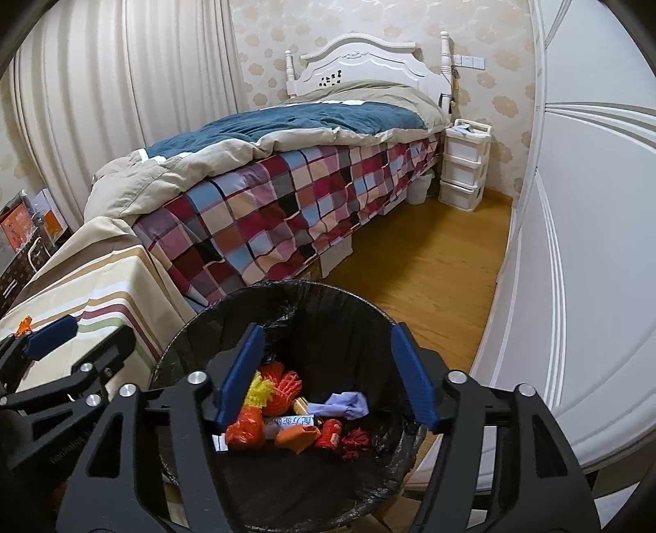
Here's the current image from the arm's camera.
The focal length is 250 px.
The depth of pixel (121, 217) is 0.351 m.
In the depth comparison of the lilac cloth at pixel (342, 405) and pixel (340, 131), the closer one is the lilac cloth at pixel (342, 405).
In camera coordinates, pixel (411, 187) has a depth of 1.477 m.
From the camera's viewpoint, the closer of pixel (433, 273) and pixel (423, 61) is pixel (433, 273).
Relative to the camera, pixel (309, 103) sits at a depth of 1.523 m.
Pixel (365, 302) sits 0.265 m from the camera.
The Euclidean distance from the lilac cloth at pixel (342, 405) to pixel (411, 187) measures 1.464 m.
